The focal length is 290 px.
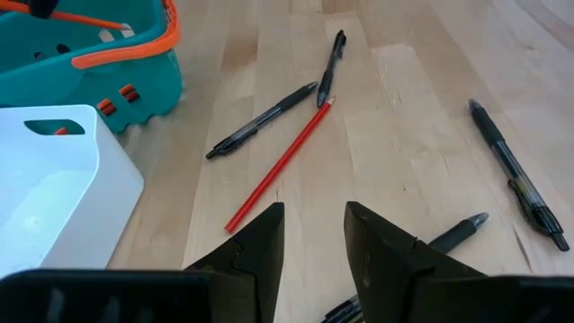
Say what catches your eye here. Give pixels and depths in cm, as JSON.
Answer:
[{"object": "black pen", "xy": [261, 120], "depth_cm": 29.7}]

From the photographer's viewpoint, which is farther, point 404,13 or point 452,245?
point 404,13

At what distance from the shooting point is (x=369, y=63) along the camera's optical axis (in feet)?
1.10

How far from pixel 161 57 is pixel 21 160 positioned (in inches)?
6.48

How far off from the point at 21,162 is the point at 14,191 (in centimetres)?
2.8

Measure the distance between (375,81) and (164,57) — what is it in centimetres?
22.2

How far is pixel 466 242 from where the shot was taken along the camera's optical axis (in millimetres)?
201

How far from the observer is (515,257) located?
19.0 centimetres

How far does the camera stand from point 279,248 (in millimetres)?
86

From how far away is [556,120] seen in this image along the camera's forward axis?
250 mm

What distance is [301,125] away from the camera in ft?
0.96

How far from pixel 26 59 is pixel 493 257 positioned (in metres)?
0.51

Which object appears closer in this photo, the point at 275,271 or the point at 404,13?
the point at 275,271

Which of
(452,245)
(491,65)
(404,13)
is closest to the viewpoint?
(452,245)

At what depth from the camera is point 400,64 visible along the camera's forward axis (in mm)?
326

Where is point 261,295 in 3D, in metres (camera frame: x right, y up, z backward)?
(-0.006, -0.028, -0.062)

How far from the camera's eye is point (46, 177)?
29.4 centimetres

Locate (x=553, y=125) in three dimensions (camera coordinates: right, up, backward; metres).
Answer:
(0.228, 0.034, -0.247)
